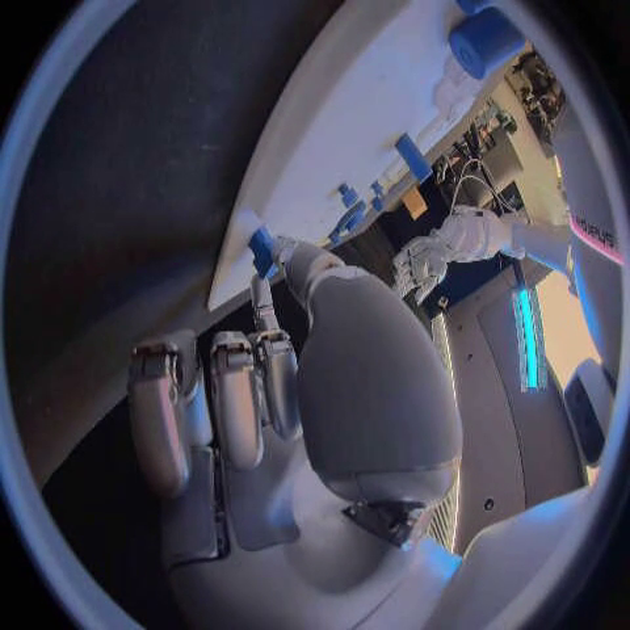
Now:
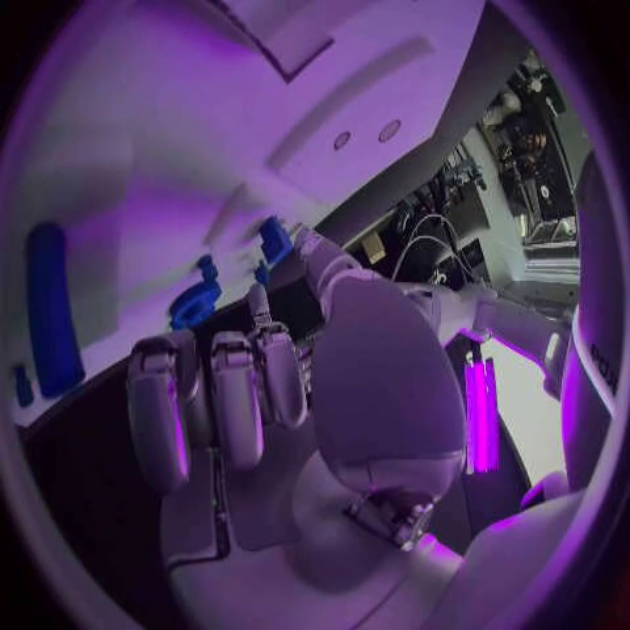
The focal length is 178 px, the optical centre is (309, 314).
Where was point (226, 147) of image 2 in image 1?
[416, 135]
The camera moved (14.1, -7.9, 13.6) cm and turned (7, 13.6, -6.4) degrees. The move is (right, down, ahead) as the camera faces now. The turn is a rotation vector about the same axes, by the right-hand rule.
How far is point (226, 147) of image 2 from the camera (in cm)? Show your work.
In image 1: (416, 135)
Lens distortion: too large to triangulate
Depth by eye ≈ 6.0 cm
